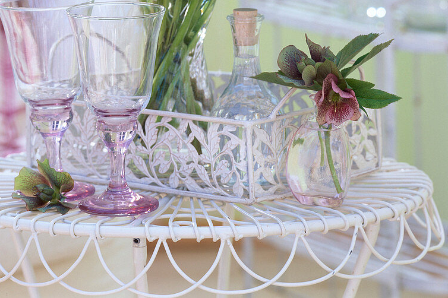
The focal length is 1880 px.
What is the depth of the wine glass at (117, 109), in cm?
168.2
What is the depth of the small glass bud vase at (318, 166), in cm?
170.3
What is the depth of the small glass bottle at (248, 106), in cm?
174.8
